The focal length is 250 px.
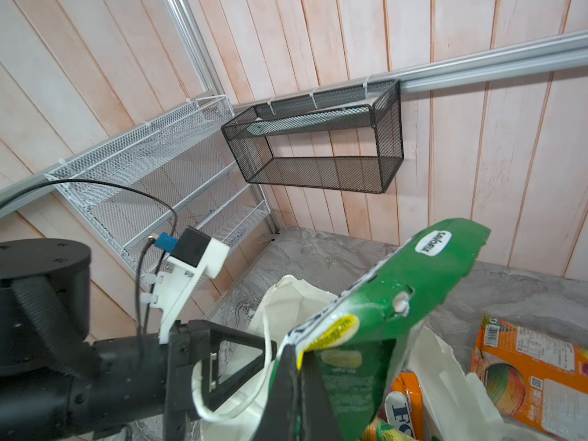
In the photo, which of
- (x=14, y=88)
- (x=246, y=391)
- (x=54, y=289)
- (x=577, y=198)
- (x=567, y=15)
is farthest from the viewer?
(x=14, y=88)

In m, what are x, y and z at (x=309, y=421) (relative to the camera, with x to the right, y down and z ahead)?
(0.004, 0.047, 0.062)

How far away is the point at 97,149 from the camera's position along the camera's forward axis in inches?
18.43

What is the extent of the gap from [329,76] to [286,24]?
0.12 metres

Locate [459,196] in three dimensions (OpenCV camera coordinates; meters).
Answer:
(0.338, -0.045, 0.492)

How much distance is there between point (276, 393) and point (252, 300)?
0.62 metres

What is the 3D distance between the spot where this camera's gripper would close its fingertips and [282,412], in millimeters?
33

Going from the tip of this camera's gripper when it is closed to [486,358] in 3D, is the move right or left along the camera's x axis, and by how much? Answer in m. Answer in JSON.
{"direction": "right", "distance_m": 0.299}

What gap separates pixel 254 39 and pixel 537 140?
55.9cm

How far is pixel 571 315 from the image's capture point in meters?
0.40

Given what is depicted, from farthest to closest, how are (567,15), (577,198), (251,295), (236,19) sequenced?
(251,295) > (236,19) > (577,198) > (567,15)

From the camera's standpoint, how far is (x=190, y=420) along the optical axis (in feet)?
0.57

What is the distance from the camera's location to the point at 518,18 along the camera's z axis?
322mm

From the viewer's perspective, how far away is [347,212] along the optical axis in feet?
2.27

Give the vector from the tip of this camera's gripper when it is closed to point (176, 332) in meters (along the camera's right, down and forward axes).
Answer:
(-0.096, 0.033, 0.103)

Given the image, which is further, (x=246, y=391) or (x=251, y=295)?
(x=251, y=295)

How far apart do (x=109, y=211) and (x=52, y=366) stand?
40.7 cm

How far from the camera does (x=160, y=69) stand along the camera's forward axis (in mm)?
571

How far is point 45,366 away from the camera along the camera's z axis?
0.17 metres

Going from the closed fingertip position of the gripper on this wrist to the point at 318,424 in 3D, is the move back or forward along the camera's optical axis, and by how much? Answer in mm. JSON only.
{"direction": "back", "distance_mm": 36}

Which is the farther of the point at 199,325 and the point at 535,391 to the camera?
the point at 535,391

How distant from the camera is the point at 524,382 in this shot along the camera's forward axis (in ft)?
1.12

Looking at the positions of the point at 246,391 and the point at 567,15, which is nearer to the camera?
the point at 246,391

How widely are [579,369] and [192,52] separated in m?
0.90

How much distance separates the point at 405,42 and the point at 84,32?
22.92 inches

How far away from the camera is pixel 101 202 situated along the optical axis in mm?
477

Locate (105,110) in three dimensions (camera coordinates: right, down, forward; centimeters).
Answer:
(-38.1, -20.8, 50.5)
